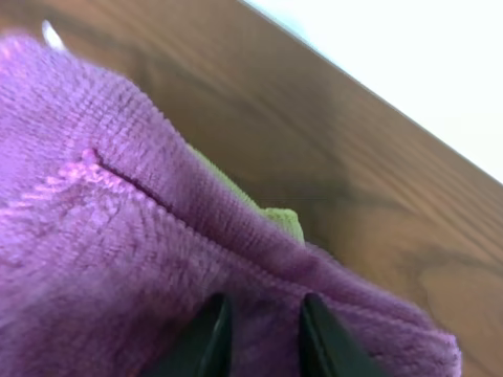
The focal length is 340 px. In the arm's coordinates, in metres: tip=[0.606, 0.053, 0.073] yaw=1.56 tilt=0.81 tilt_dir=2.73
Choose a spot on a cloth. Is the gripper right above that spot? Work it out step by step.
Cloth: at (90, 234)
Spot straight below the gripper: (245, 307)
Offset right in the picture ~ -0.047 m
Offset up in the picture ~ 0.020 m
Picture right, in the arm's axes = (cos(yaw), sin(yaw)) = (cos(1.56), sin(1.56)) = (0.011, 1.000)
Picture up, in the arm's axes = (-sin(yaw), cos(yaw)) = (-1.000, 0.011)
Move = offset right * picture right + offset up * picture up = -0.047 * (0.011, 1.000) + 0.020 * (-1.000, 0.011) = (-0.021, -0.047) m
New position = tip + move = (0.606, 0.053) + (-0.021, -0.047) = (0.585, 0.006) m
Distance to move = sqrt((-0.021)**2 + (-0.047)**2) = 0.051 m
Lined up (within 0.02 m)? 0.051 >= 0.02, so no
